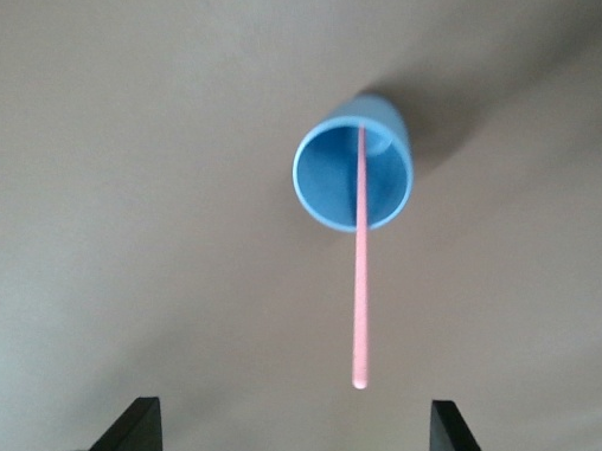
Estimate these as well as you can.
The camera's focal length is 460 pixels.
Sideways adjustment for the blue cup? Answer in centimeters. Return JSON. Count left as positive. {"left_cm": -0.7}
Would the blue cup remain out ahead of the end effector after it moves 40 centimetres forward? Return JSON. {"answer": false}
